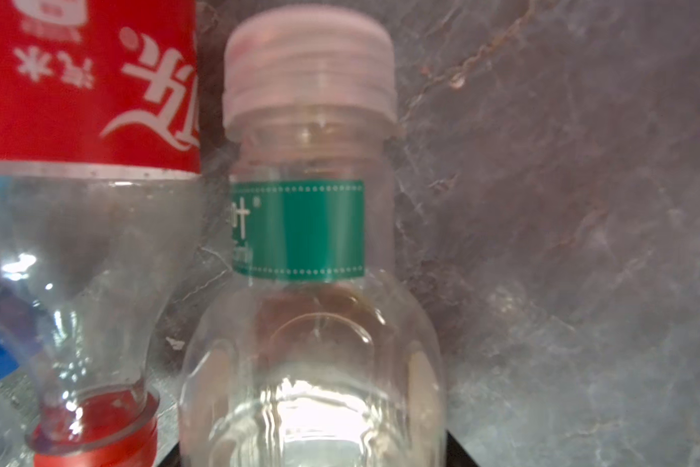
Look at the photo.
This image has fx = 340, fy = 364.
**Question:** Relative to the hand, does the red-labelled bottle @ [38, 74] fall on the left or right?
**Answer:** Left.

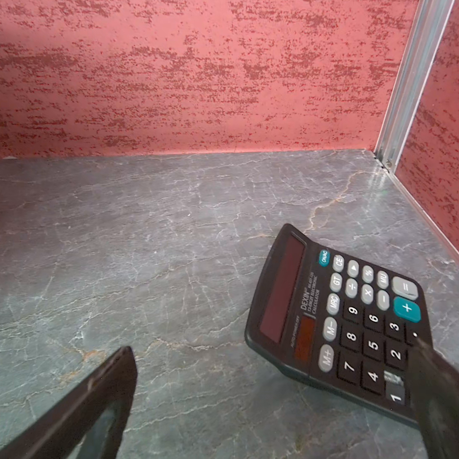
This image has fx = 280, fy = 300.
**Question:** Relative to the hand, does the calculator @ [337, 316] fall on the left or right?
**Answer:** Right.

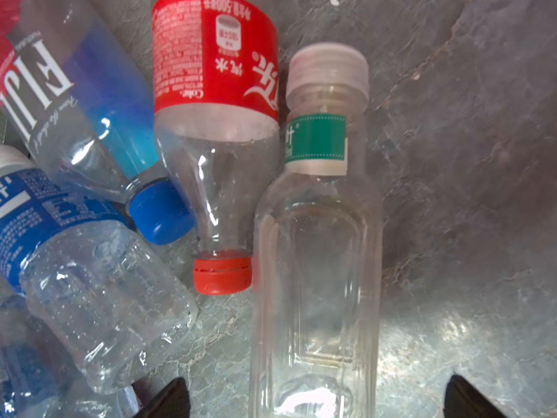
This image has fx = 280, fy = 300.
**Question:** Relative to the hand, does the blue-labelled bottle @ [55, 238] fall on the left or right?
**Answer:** Left.

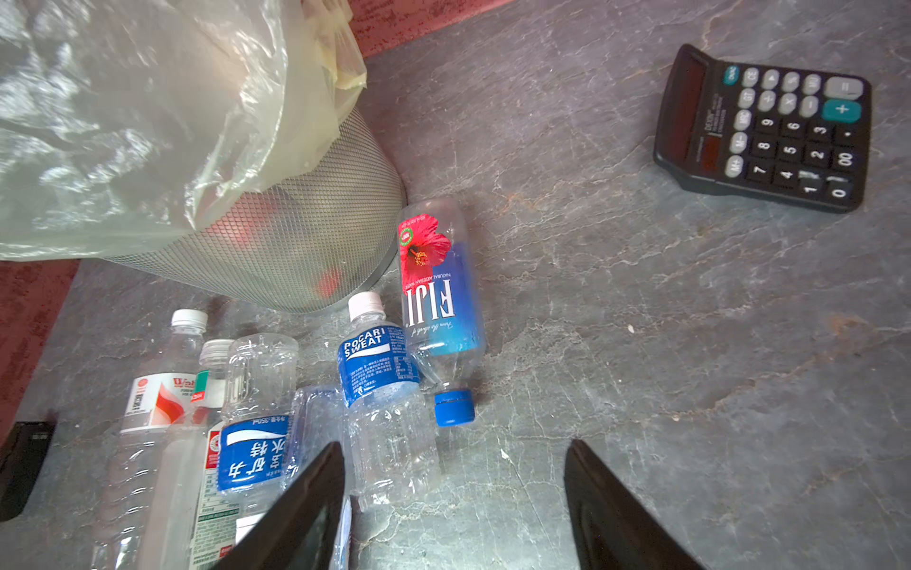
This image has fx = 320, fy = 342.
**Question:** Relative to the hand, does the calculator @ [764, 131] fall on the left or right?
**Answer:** Right.

